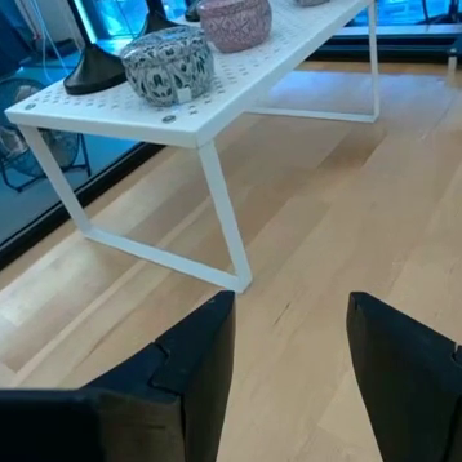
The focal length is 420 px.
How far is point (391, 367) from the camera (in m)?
0.079
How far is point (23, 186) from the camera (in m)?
2.492
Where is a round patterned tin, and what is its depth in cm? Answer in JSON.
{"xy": [168, 57], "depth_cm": 27.0}
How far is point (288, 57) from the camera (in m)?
0.328
